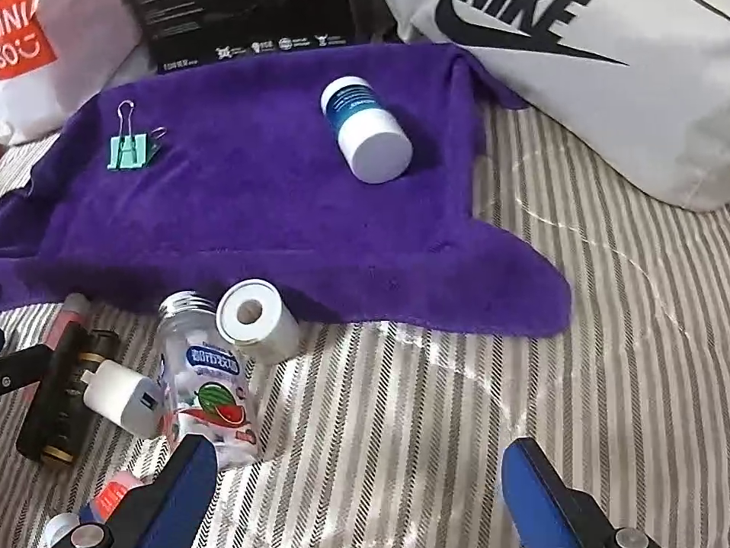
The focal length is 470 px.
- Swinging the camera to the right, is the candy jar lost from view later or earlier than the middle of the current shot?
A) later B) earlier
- B
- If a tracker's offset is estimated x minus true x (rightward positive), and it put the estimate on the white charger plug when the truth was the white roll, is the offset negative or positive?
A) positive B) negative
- B
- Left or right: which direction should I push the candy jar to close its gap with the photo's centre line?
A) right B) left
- A
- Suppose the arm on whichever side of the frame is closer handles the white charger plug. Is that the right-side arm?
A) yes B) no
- B
